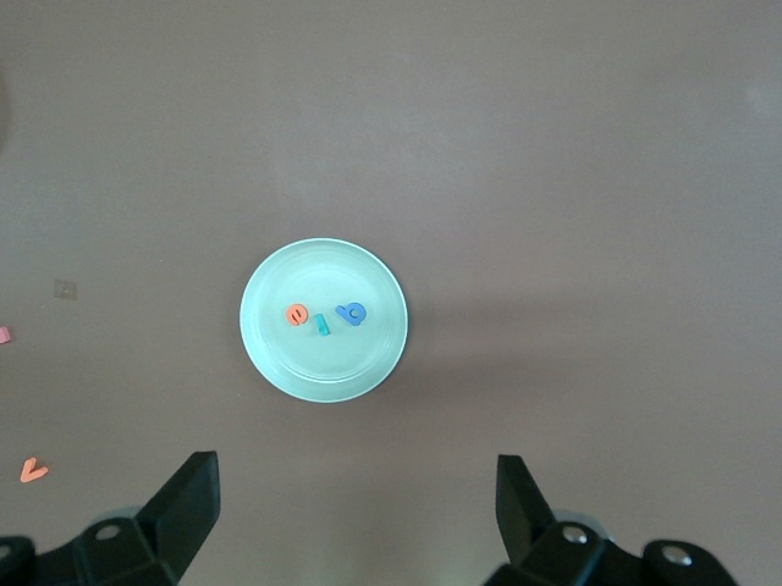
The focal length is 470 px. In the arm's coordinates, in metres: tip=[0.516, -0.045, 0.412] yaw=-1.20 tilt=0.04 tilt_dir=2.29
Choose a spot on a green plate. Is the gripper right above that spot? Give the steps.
Green plate: pixel (307, 364)
Spot straight below the gripper: (394, 301)
Error right in the picture ≈ -0.108 m
Error up in the picture ≈ -0.079 m
Picture right, in the arm's axes = (cos(yaw), sin(yaw)) = (cos(-1.20), sin(-1.20)) = (0.362, -0.932)
Picture up, in the arm's axes = (-sin(yaw), cos(yaw)) = (0.932, 0.362)
Move = error right × picture right + error up × picture up = -0.108 × (0.362, -0.932) + (-0.079) × (0.932, 0.362) = (-0.113, 0.072) m
Target = tip + move = (0.516, -0.045) + (-0.113, 0.072) = (0.403, 0.027) m
Length of the move = √((-0.113)² + 0.072²) = 0.134 m
Lined up (within 0.02 m)? 0.134 ≥ 0.02, so no
